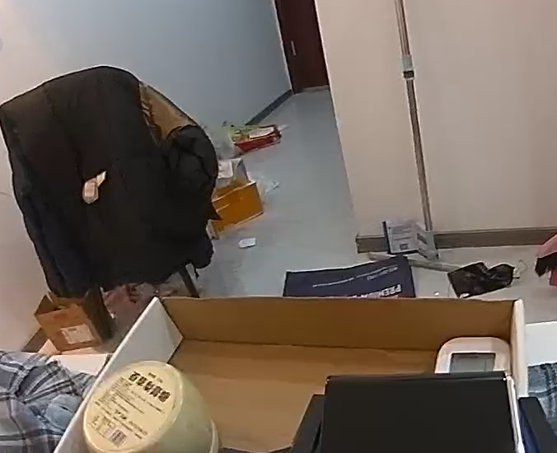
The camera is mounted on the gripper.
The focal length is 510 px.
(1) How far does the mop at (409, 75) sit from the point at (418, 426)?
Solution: 1.45 m
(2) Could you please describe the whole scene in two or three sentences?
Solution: The photo shows an indoor room with pale walls, a light floor and a dark door in the background. In the foreground is an open cardboard box with a pale yellow round container and a white device with a grey screen, along with a black blocky object at the bottom edge. Further back, a dark jacket hangs over a chair, with cardboard boxes and other items scattered on the floor and a long pole leaning by the wall.
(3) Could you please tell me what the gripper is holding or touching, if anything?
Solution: The gripper can't be seen clearly holding or touching anything in this photo.
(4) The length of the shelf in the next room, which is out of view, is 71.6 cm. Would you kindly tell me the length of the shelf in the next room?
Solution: The shelf in the next room is 71.6 cm long.
